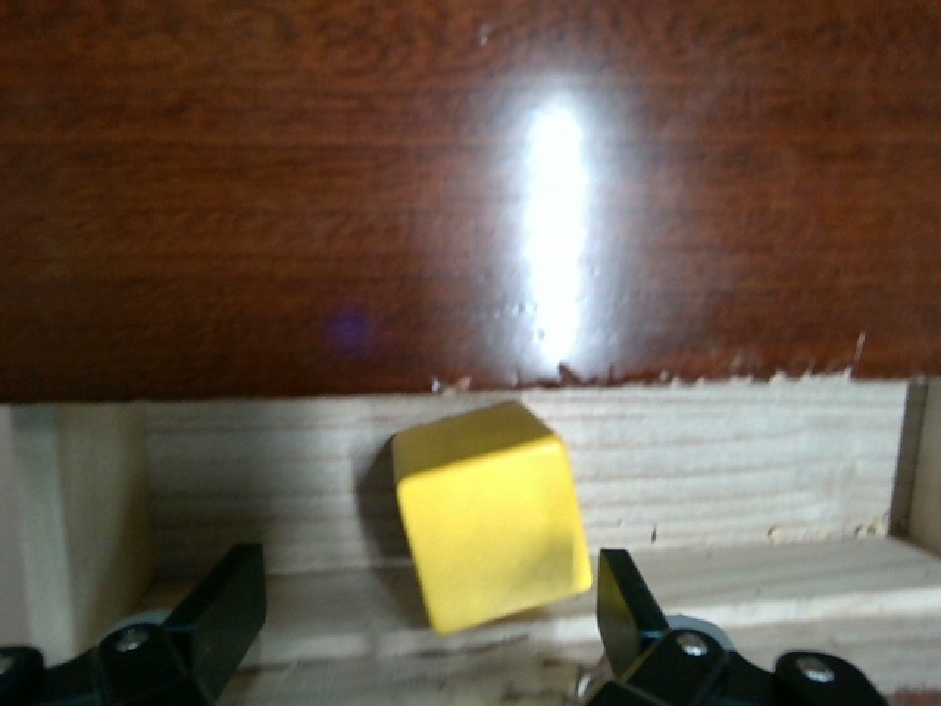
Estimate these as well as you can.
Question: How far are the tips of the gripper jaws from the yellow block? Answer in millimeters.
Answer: 29 mm

